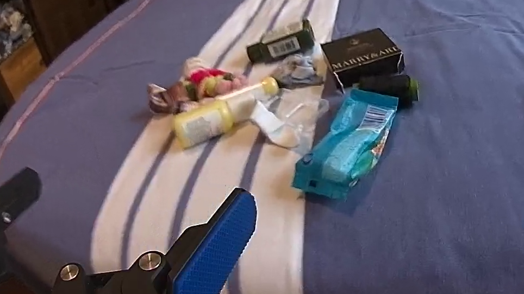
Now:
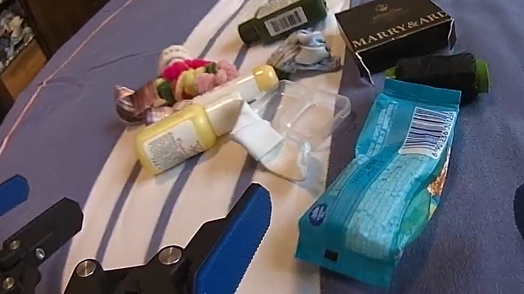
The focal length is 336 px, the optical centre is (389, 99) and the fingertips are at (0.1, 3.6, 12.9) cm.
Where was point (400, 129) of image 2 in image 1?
[358, 117]
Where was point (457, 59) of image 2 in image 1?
[398, 78]
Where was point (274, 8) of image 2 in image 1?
[275, 37]
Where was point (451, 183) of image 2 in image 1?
[388, 150]
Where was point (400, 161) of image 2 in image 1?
[356, 133]
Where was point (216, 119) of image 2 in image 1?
[236, 110]
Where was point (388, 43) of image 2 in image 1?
[357, 67]
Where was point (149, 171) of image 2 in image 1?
[182, 144]
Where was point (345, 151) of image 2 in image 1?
[324, 129]
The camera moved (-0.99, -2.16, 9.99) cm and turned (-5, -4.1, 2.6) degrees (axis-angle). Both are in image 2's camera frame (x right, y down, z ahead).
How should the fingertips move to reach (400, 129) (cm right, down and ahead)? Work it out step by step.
Match in image 1: (358, 117)
Lens distortion: small
Without the rotation = (358, 117) rotated by (5, 4.1, -2.6) degrees = (382, 88)
Shift in y = 88 - 129 = -41 px
Pixels from centre = 88 - 99 = -11 px
Depth = (focal length * move down - pixels from centre * move ahead) / shift = (336 * (-2.16) - (-11) * 9.99) / (-41) = (-725.76 - (-109.89)) / (-41) = -615.87 / (-41) = 15.0 cm
Right of the camera = (x - centre x) * depth / focal length = (400 - 389) * 15.0 / 336 = 0.5 cm
Down from the camera = (y - centre y) * depth / focal length = (129 - 99) * 15.0 / 336 = 1.3 cm
From the fingertips = (right, down, depth) - fingertips = (0.5, 1.3, 15.0) - (0.1, 3.6, 12.9) = (0.4, -2.3, 2.1) cm
Between the fingers? no
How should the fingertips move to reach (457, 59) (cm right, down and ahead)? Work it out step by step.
Match in image 1: (398, 78)
Lens distortion: small
Without the rotation = (398, 78) rotated by (5, 4.1, -2.6) degrees = (421, 47)
Shift in x = 421 - 457 = -36 px
Pixels from centre = 421 - 389 = 32 px
Depth = (focal length * move right - pixels from centre * move ahead) / shift = (336 * (-0.99) - 32 * 9.99) / (-36) = (-332.64 - 319.68) / (-36) = -652.32 / (-36) = 18.1 cm
Right of the camera = (x - centre x) * depth / focal length = (457 - 389) * 18.1 / 336 = 3.7 cm
Down from the camera = (y - centre y) * depth / focal length = (59 - 99) * 18.1 / 336 = -2.2 cm
From the fingertips = (right, down, depth) - fingertips = (3.7, -2.2, 18.1) - (0.1, 3.6, 12.9) = (3.6, -5.8, 5.2) cm
Between the fingers? no
